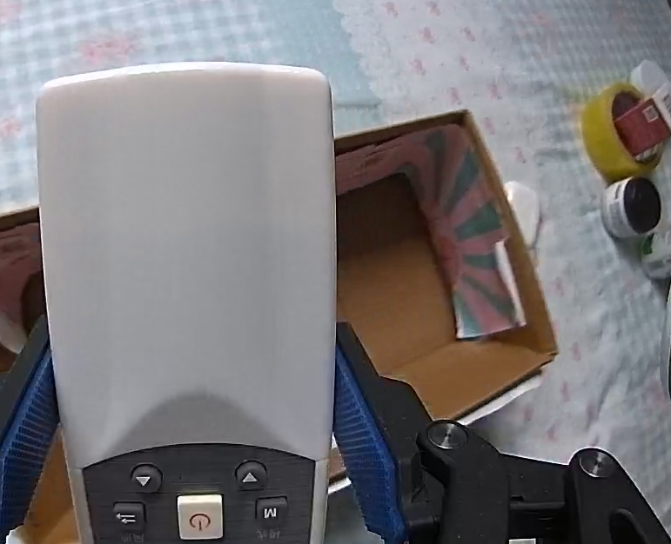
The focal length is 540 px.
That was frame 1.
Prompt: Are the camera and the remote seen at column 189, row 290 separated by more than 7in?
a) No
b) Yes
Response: a

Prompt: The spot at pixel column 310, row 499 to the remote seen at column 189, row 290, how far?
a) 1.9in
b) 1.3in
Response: a

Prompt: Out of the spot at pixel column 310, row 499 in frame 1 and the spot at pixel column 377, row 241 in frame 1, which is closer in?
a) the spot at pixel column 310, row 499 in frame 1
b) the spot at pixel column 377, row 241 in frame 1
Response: a

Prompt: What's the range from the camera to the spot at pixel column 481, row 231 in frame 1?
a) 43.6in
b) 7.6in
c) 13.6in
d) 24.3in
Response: c

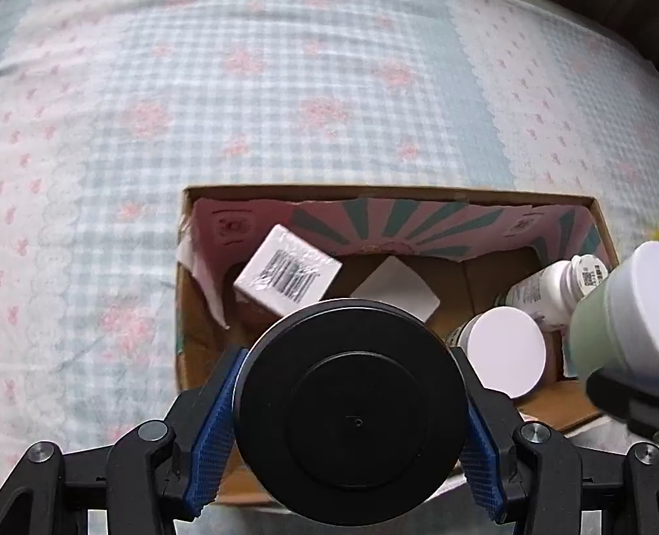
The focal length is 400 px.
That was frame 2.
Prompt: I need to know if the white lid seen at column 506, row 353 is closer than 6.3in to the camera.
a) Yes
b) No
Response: b

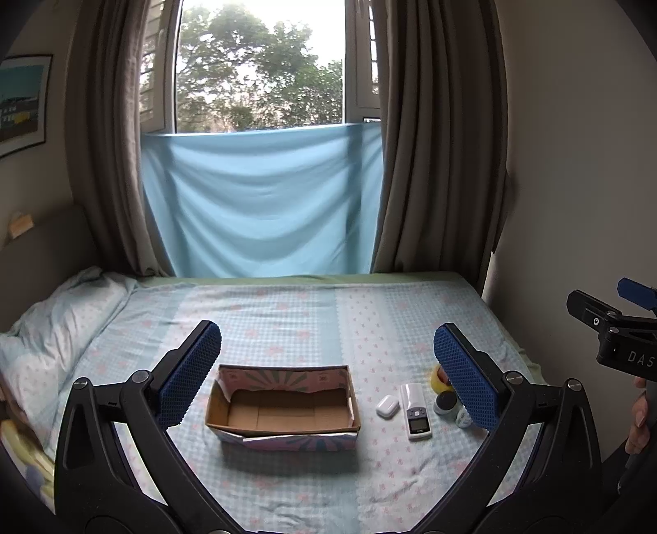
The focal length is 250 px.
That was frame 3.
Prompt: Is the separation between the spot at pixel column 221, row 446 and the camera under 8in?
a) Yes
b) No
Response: b

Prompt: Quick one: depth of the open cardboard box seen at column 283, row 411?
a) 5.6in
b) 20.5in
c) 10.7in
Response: b

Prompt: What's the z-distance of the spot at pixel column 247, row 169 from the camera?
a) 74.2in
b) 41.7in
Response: b

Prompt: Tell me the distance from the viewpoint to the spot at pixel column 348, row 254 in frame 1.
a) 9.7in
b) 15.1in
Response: b

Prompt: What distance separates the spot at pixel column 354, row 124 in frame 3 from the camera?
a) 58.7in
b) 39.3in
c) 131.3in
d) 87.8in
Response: b

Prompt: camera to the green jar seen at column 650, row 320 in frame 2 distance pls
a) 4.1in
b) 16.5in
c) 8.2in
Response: a

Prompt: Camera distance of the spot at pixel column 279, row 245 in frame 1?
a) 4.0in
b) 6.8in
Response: a

